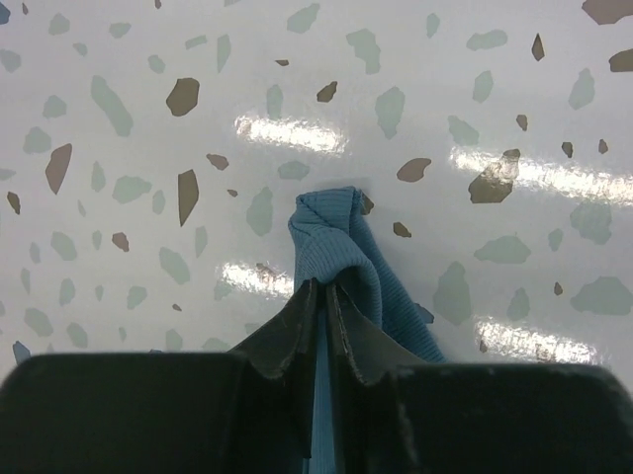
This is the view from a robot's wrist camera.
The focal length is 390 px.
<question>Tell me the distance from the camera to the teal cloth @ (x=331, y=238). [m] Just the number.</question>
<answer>0.161</answer>
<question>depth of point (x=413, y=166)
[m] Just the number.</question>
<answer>0.159</answer>
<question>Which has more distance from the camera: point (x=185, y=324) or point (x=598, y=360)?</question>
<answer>point (x=185, y=324)</answer>
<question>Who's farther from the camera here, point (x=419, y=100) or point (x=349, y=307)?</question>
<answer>point (x=419, y=100)</answer>
